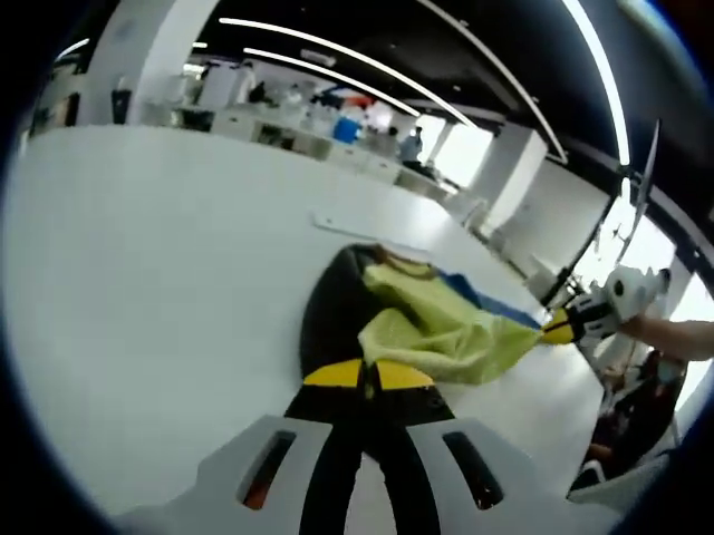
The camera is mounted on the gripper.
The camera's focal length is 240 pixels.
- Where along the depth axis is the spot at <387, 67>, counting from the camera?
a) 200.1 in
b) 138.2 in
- b
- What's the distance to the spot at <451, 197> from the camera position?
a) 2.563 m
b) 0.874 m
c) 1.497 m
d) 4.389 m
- a
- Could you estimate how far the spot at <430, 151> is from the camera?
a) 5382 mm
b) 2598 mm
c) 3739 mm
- a
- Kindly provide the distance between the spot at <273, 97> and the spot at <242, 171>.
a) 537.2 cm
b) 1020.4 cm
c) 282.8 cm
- a
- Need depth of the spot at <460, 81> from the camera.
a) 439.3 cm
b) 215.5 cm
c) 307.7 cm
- c
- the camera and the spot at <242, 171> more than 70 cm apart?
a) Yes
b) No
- b
